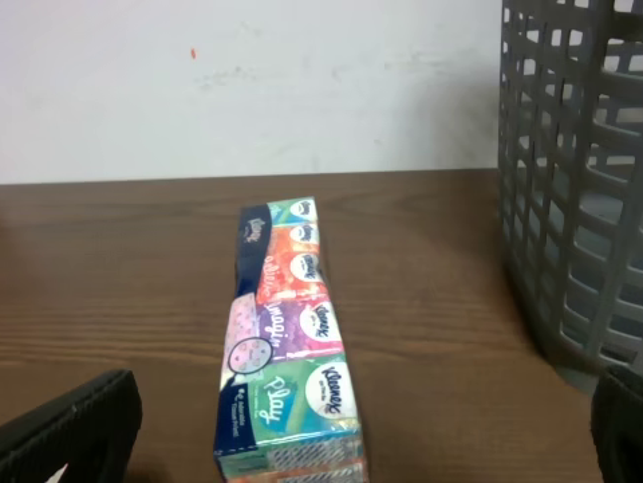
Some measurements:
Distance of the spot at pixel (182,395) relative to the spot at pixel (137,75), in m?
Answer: about 0.444 m
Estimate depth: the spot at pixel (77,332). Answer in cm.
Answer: about 37.4 cm
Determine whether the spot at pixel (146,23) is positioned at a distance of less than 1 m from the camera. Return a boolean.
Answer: true
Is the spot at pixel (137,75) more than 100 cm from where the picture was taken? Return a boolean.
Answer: false
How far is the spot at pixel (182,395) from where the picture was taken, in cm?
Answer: about 30.8 cm
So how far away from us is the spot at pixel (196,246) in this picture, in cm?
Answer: about 48.0 cm
